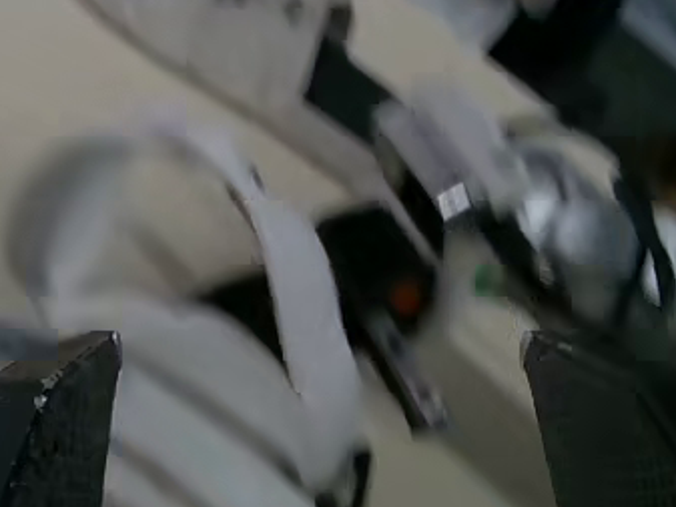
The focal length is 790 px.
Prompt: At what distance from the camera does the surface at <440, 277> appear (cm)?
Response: It's about 27.6 cm away.

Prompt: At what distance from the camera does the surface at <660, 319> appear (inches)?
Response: Approximately 11.7 in.

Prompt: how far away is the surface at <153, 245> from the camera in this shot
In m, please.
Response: Around 0.296 m.

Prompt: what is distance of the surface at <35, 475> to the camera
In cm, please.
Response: Looks like 6.6 cm.

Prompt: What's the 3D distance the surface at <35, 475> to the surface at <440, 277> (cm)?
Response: roughly 21.9 cm

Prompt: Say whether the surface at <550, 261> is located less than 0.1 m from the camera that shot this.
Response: nope

